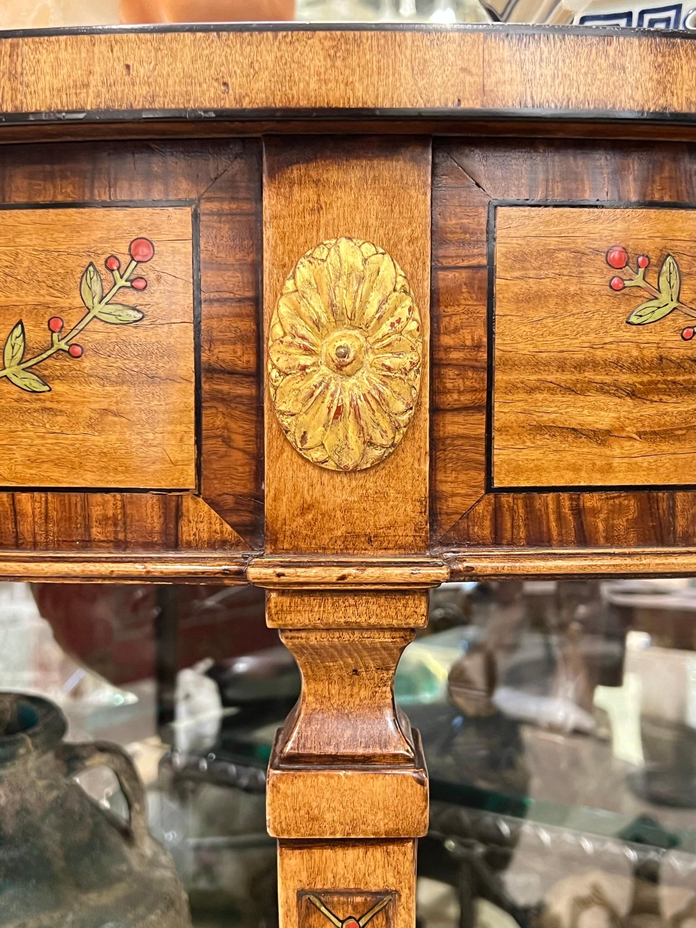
> So how far away from us is the oval floral medallion in this picture? I need it in centimetres.
34.3
> Determine whether the oval floral medallion is wider than 7 centimetres. Write 1 for yes and 0 for no.
0
> Could you tell me how long the oval floral medallion is in the real world? I need it in centimetres.
6.8
